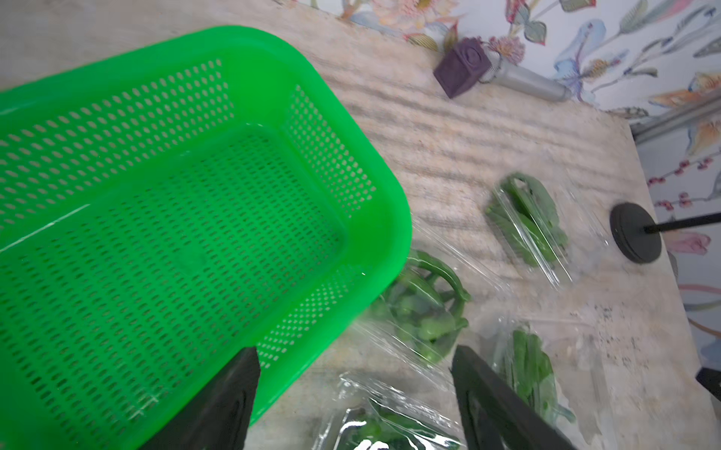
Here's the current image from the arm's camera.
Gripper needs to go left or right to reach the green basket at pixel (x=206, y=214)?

Left.

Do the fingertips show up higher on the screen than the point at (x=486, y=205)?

No.

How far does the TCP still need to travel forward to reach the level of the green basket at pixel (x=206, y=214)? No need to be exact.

182mm.

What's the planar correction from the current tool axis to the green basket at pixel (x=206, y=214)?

Left 161mm and down 30mm.

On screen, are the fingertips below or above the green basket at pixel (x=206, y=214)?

Below.

